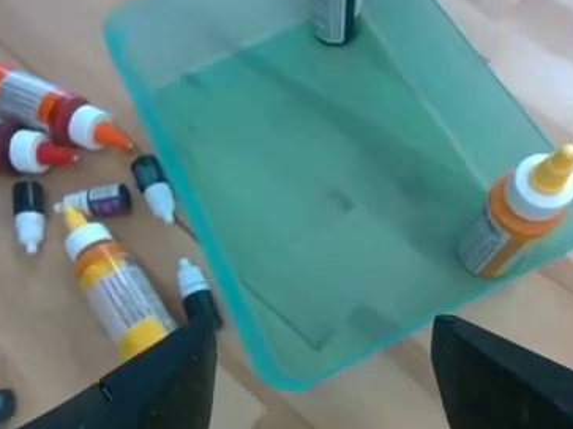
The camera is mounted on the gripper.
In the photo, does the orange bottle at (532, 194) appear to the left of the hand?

no

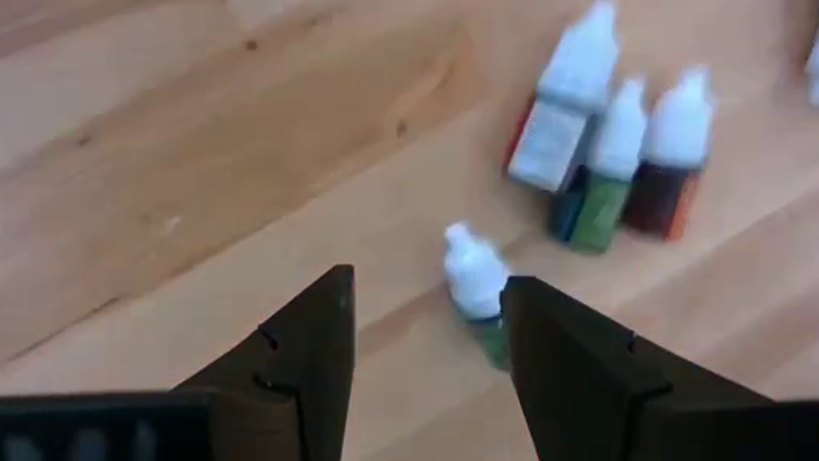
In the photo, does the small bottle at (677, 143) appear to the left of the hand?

no

